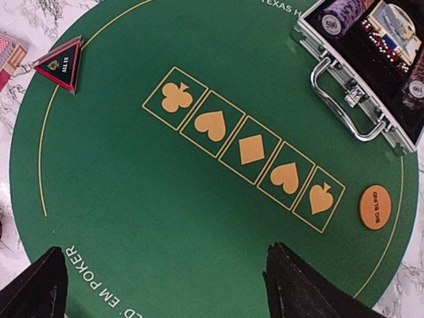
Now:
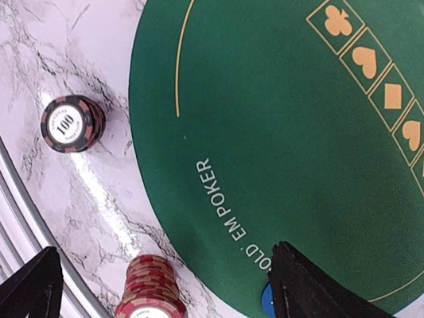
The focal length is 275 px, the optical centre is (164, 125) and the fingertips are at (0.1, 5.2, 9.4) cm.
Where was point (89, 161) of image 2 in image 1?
out of view
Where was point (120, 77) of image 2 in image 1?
[5, 191]
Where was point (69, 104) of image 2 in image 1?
out of view
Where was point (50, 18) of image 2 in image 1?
out of view
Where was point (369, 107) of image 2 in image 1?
[221, 170]
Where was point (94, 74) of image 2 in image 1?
out of view
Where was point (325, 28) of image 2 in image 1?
[162, 108]
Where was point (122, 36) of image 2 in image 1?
[2, 157]
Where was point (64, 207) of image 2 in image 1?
out of view
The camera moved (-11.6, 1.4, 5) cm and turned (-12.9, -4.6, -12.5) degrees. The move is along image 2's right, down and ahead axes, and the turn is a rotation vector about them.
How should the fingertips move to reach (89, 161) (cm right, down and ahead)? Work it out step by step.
Match in image 1: out of view, so can't triangulate
Depth ≈ 21.4 cm
Right of the camera ≈ -6.0 cm
Down from the camera ≈ 2.9 cm
From the fingertips = (right, down, depth) − fingertips = (-6.0, 2.9, 21.4) − (0.1, 5.2, 9.4) = (-6.1, -2.3, 12.0) cm
Is that point where the fingertips would close? no
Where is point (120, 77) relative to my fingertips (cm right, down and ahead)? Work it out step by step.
Match in image 1: (5, 191)
Lens distortion: too large to triangulate
Depth ≈ 21.8 cm
Right of the camera = (x − centre x) × depth ÷ focal length = (120 − 164) × 21.8 ÷ 275 = -3.5 cm
Down from the camera = (y − centre y) × depth ÷ focal length = (77 − 125) × 21.8 ÷ 275 = -3.8 cm
From the fingertips = (right, down, depth) − fingertips = (-3.5, -3.8, 21.8) − (0.1, 5.2, 9.4) = (-3.6, -9.0, 12.4) cm
Is that point where the fingertips would close? no
